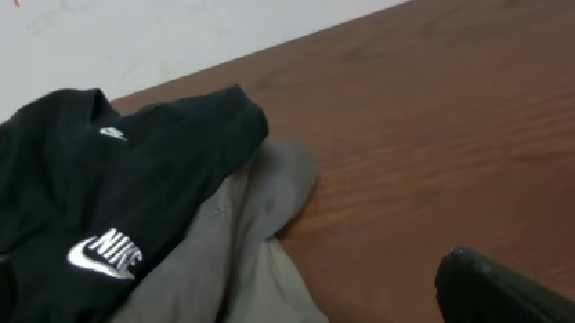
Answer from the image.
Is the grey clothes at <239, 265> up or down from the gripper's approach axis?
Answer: down
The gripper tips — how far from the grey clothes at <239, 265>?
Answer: ~0.190 metres
